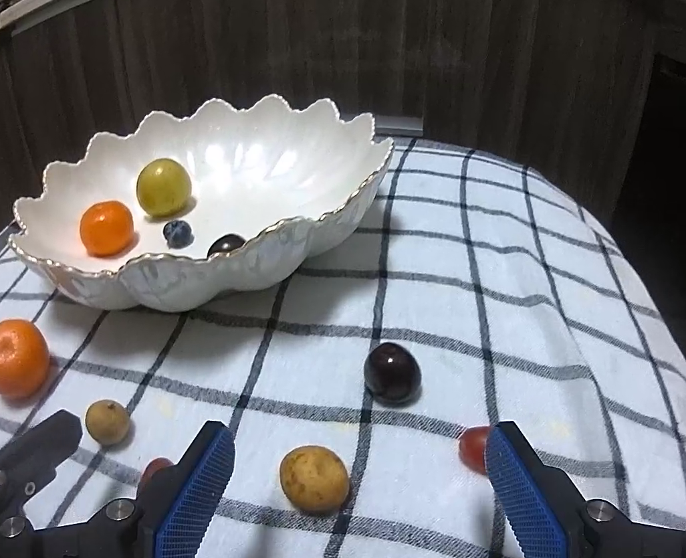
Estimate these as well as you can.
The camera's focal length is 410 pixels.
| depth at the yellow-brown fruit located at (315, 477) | 136 mm |
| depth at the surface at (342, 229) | 233 mm |
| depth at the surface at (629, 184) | 617 mm |
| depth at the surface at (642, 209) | 577 mm |
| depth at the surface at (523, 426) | 166 mm |
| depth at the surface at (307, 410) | 184 mm |
